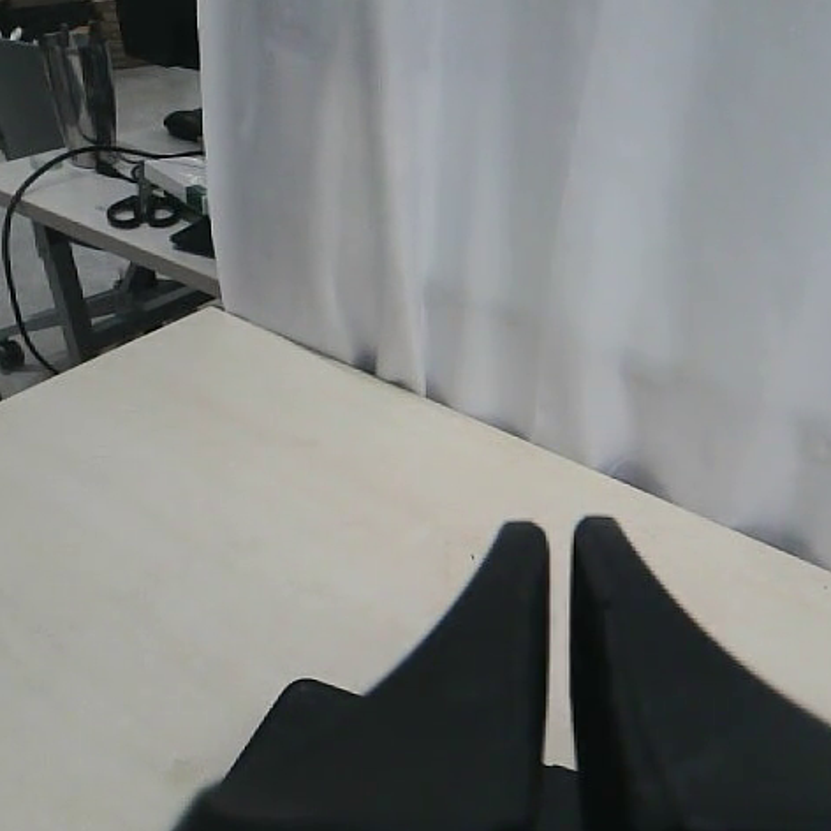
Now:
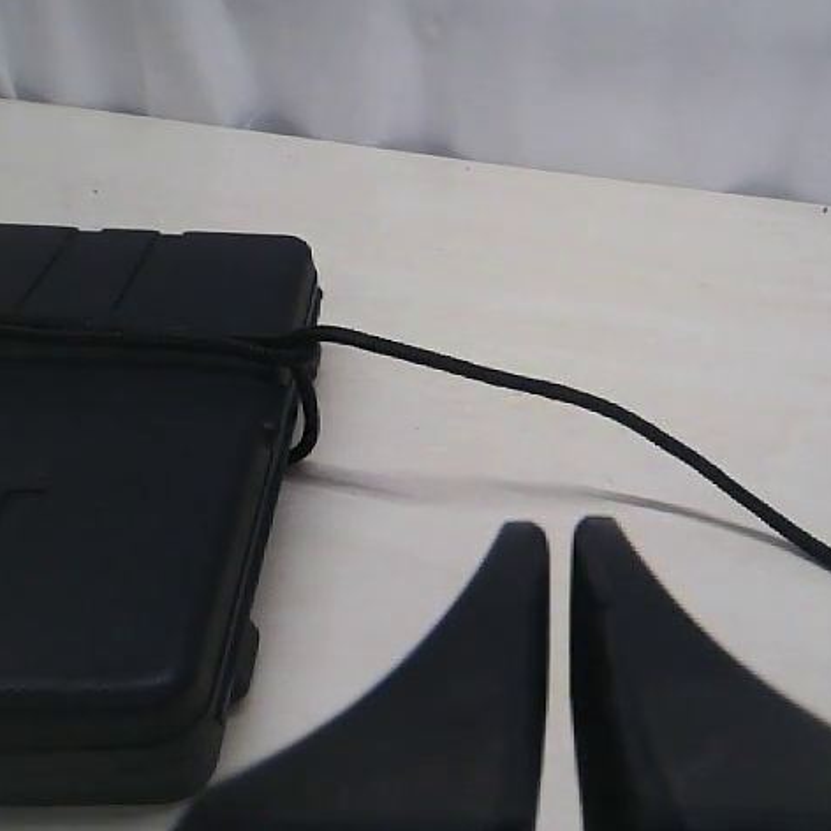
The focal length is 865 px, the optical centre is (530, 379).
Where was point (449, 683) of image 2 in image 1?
on the gripper
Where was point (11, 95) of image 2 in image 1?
[420, 392]
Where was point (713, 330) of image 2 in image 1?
out of view
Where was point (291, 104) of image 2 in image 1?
[659, 466]
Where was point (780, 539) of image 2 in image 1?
out of view
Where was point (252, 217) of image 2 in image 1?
hidden
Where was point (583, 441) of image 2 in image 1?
out of view
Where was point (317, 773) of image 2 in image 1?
on the gripper
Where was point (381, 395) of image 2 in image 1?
out of view
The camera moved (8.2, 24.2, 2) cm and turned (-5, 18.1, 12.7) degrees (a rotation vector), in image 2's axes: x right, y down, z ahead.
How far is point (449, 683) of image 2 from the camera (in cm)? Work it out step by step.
Match in image 1: it moves with the camera, so can't triangulate
Depth by eye ≈ 7.5 cm
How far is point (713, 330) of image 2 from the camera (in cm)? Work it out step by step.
Match in image 1: out of view, so can't triangulate
Depth by eye ≈ 53.3 cm
